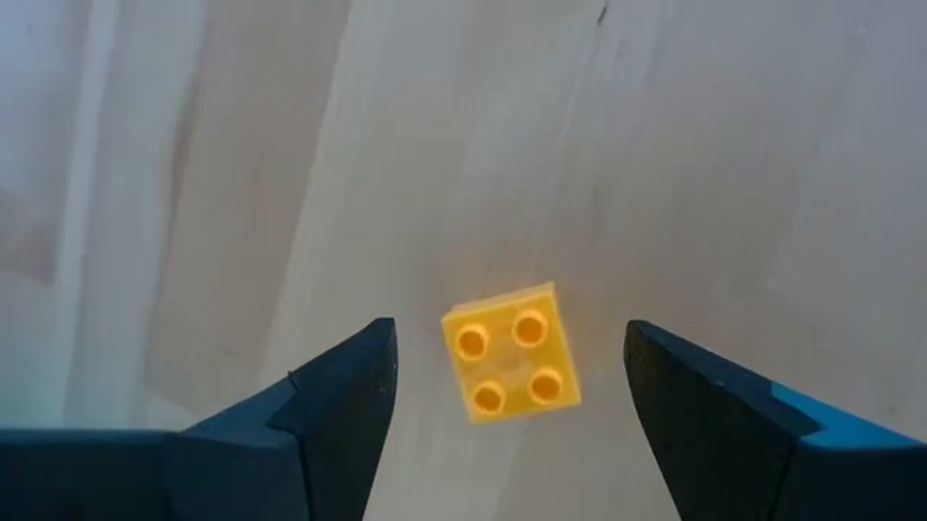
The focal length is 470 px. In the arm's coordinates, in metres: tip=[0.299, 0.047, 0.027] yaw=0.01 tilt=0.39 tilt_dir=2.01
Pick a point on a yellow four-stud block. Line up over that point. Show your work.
Yellow four-stud block: at (510, 352)
Going straight down, the gripper lands at: (514, 338)
Error right in the picture ≈ -0.001 m
Error up in the picture ≈ -0.004 m
Picture right, in the arm's axes = (cos(yaw), sin(yaw)) = (cos(0.01), sin(0.01)) = (1.000, 0.010)
Picture up, in the arm's axes = (-sin(yaw), cos(yaw)) = (-0.010, 1.000)
Move = error right × picture right + error up × picture up = -0.001 × (1.000, 0.010) + (-0.004) × (-0.010, 1.000) = (-0.001, -0.004) m
Goal = tip + move = (0.299, 0.047) + (-0.001, -0.004) = (0.298, 0.043) m
Distance to move = √((-0.001)² + (-0.004)²) = 0.004 m
Lined up already (within 0.02 m)? 0.004 < 0.02, so yes
